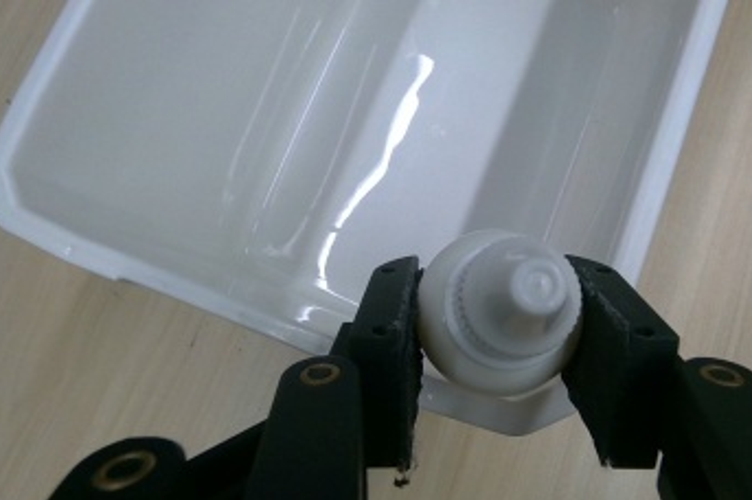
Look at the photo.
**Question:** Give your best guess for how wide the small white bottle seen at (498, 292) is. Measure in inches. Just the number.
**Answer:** 1.2

